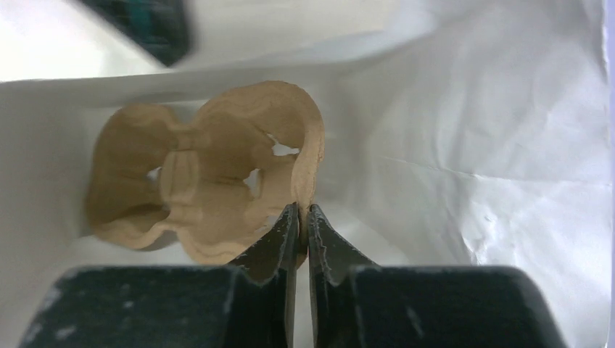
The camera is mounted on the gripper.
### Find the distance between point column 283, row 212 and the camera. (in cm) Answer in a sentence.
The camera is separated from point column 283, row 212 by 12.9cm.

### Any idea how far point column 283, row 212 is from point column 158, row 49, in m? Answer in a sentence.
The direct distance between point column 283, row 212 and point column 158, row 49 works out to 0.073m.

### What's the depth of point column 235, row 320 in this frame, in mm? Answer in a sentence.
From the viewpoint of this photo, point column 235, row 320 is 40mm away.

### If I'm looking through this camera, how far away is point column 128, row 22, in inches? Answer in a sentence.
Point column 128, row 22 appears at a camera distance of 3.1in.

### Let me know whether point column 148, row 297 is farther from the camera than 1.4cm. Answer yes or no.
yes

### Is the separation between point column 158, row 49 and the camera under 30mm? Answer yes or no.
no

